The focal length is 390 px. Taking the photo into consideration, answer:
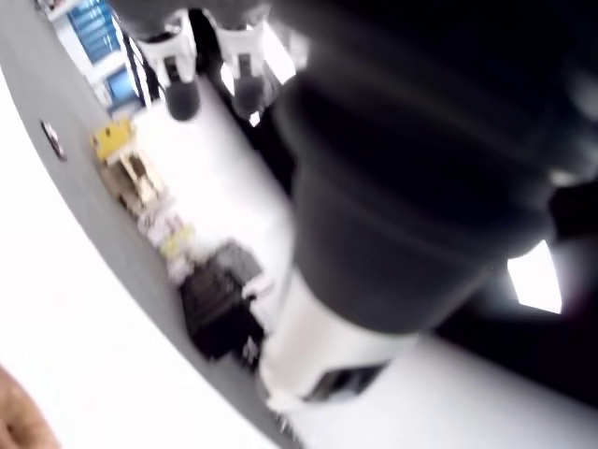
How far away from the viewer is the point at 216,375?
3.514m

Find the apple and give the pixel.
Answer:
(17, 422)
